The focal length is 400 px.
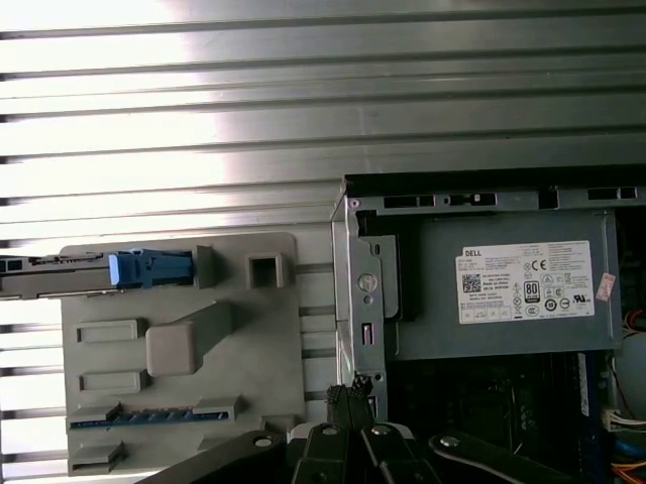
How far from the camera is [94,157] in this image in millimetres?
376

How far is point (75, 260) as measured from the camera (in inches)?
8.76

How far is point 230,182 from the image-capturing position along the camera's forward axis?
378mm

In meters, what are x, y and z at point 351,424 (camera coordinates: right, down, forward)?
(0.009, 0.058, 0.129)

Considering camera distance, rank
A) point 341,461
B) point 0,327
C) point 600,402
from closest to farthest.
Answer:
point 341,461 < point 600,402 < point 0,327

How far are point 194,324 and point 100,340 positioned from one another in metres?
0.17

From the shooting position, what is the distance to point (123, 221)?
1.230 feet

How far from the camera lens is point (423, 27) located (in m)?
0.39

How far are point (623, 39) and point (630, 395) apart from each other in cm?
34.2

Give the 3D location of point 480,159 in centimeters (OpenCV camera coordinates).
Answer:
(15.2, -8.3, 38.2)

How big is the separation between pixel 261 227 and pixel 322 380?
0.508 feet

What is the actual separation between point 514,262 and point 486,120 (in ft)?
0.70

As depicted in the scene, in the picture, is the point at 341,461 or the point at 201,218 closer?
the point at 341,461

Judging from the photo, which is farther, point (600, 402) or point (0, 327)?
point (0, 327)

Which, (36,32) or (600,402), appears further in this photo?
(36,32)

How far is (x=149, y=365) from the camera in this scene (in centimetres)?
22.9

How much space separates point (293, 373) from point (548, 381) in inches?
9.14

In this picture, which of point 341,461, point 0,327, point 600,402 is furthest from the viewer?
point 0,327

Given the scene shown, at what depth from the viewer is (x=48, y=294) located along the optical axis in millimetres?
219

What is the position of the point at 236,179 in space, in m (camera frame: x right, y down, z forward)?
(-0.082, -0.063, 0.378)

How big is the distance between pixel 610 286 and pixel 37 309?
45.6cm

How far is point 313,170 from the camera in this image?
0.38 metres

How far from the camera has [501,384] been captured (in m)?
0.36
